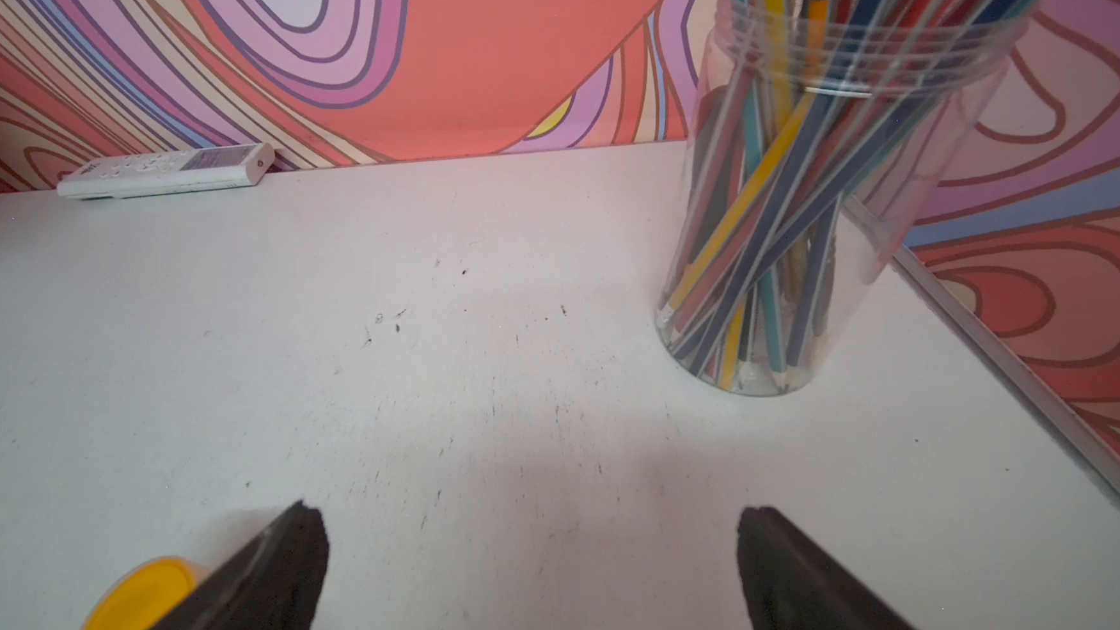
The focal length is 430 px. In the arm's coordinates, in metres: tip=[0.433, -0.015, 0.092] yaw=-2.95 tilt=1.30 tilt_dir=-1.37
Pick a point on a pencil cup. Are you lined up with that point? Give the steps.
Pencil cup: at (838, 114)
Where the gripper would land if lowered vertically: (546, 629)
Gap right in the picture ~ 0.088 m
Gap up in the picture ~ 0.087 m
Picture right, in the arm's axes = (cos(yaw), sin(yaw)) = (cos(-2.95), sin(-2.95)) = (-0.982, -0.190)
Picture up, in the arm's axes = (-sin(yaw), cos(yaw)) = (0.190, -0.982)
Move = gap right * picture right + gap up * picture up = 0.088 * (-0.982, -0.190) + 0.087 * (0.190, -0.982) = (-0.070, -0.102) m
Target = tip + move = (0.433, -0.015) + (-0.070, -0.102) = (0.363, -0.117) m
Distance to move = sqrt((-0.070)**2 + (-0.102)**2) = 0.124 m
Lined up (within 0.02 m)? 0.124 >= 0.02, so no
